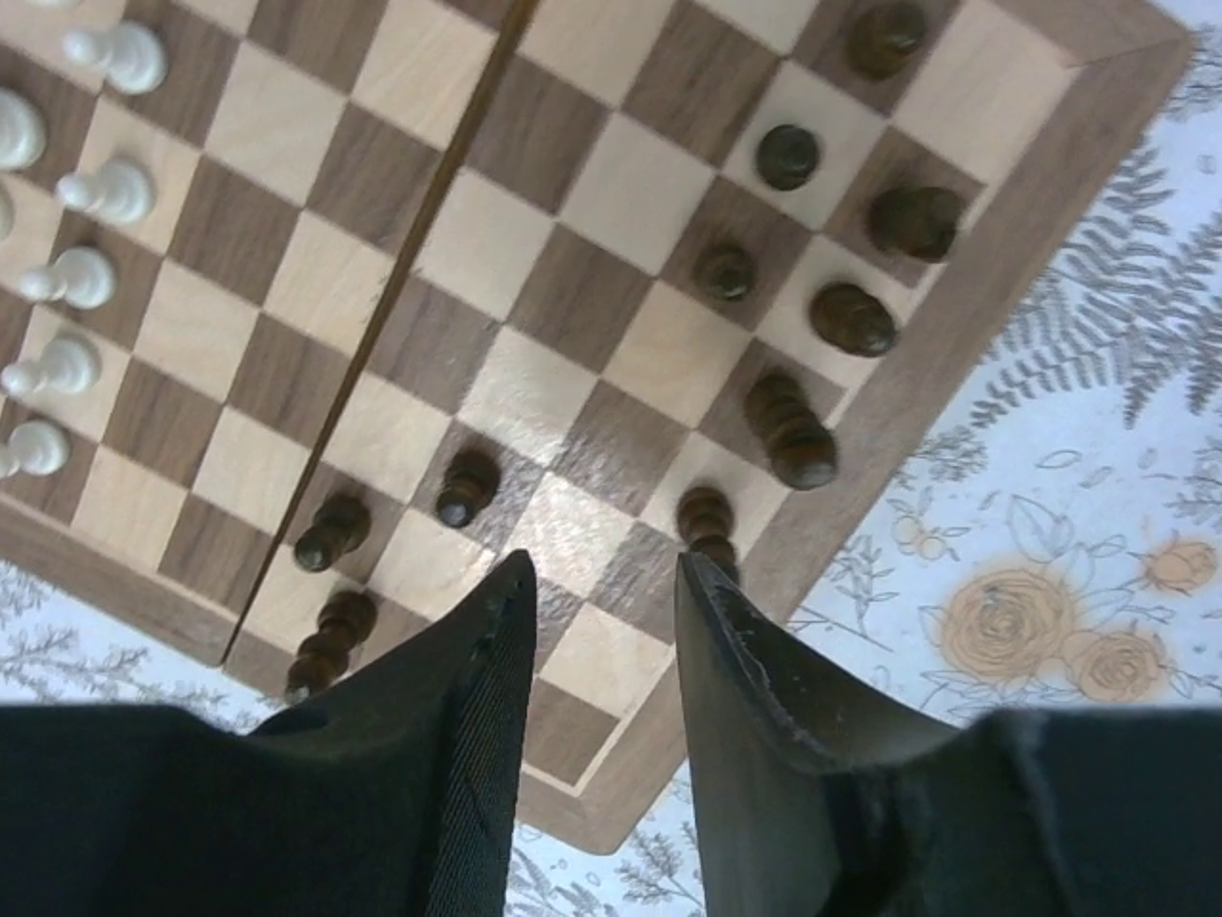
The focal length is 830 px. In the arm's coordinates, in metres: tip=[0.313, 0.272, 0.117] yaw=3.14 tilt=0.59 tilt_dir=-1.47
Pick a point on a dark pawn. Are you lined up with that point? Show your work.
Dark pawn: at (854, 323)
Going straight down, the gripper lands at: (631, 446)
Gap right in the picture ≈ 0.052 m
Gap up in the picture ≈ 0.038 m
Picture right, in the arm's axes = (cos(yaw), sin(yaw)) = (cos(3.14), sin(3.14)) = (-1.000, 0.002)
Picture up, in the arm's axes = (-sin(yaw), cos(yaw)) = (-0.002, -1.000)
Move = gap right · picture right + gap up · picture up = 0.052 · (-1.000, 0.002) + 0.038 · (-0.002, -1.000) = (-0.052, -0.038) m
Goal = tip + move = (0.313, 0.272) + (-0.052, -0.038) = (0.261, 0.234) m
Distance to move = √((-0.052)² + (-0.038)²) = 0.064 m
Lined up (within 0.02 m)? 0.064 ≥ 0.02, so no
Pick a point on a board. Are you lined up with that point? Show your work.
Board: at (426, 234)
Going straight down, the gripper lands at: (631, 446)
Gap right in the picture ≈ -0.053 m
Gap up in the picture ≈ 0.058 m
Picture right, in the arm's axes = (cos(yaw), sin(yaw)) = (cos(3.14), sin(3.14)) = (-1.000, 0.002)
Picture up, in the arm's axes = (-sin(yaw), cos(yaw)) = (-0.002, -1.000)
Move = gap right · picture right + gap up · picture up = -0.053 · (-1.000, 0.002) + 0.058 · (-0.002, -1.000) = (0.053, -0.058) m
Goal = tip + move = (0.313, 0.272) + (0.053, -0.058) = (0.366, 0.214) m
Distance to move = √(0.053² + (-0.058)²) = 0.079 m
Lined up (within 0.02 m)? 0.079 ≥ 0.02, so no
